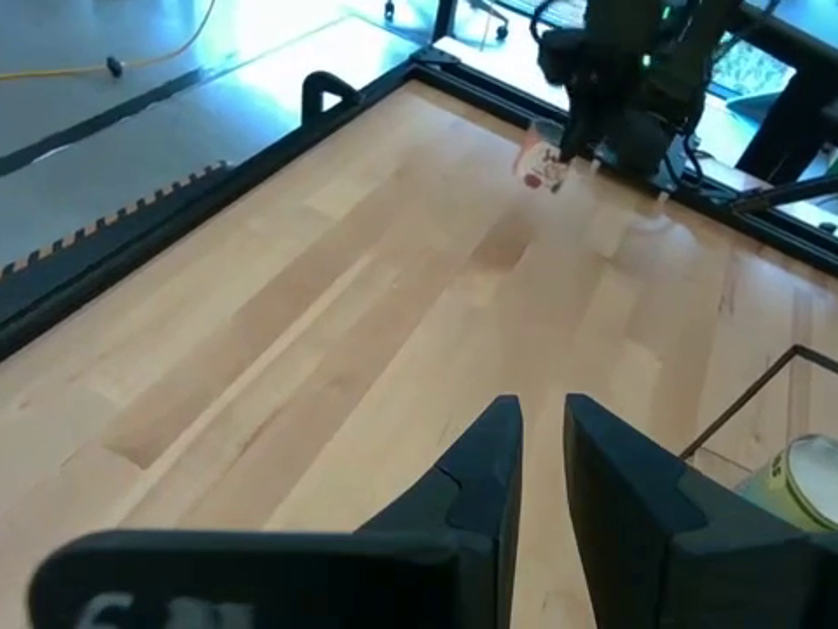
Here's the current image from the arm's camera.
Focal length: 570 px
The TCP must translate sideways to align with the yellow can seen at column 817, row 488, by 20.4 cm to the right.
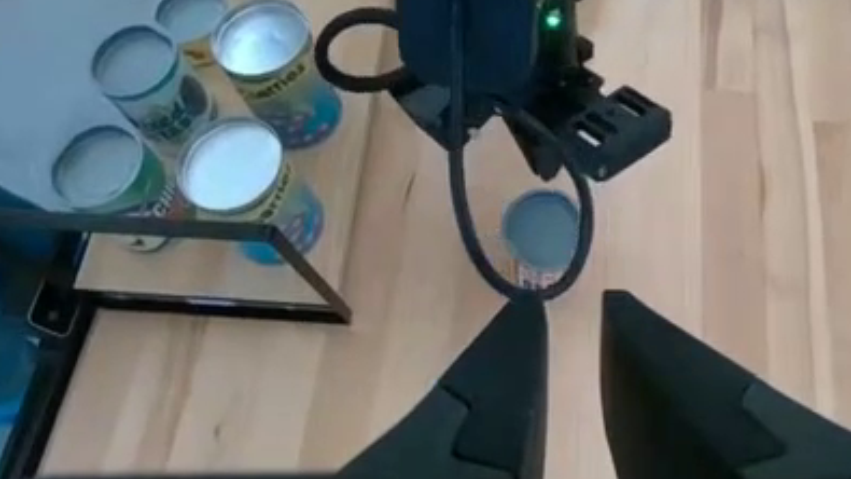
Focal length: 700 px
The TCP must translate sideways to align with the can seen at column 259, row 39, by 18.0 cm to the left.
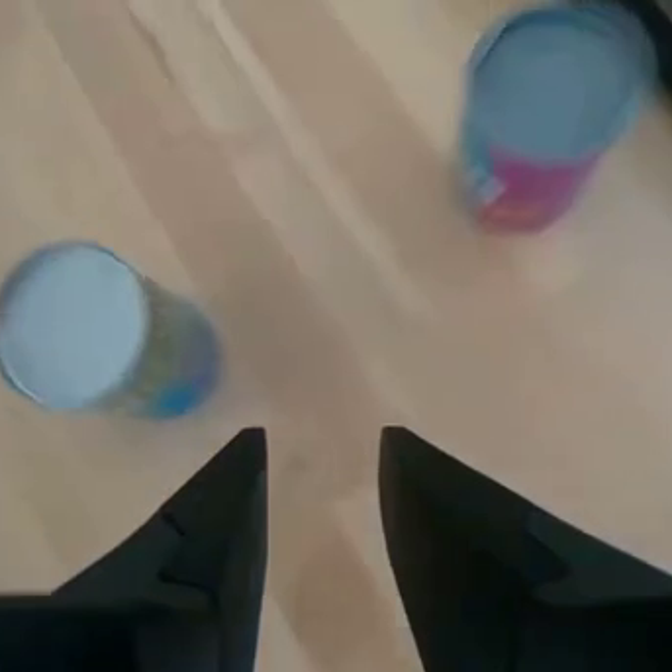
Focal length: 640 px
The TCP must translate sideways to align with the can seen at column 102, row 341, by 7.4 cm to the left.
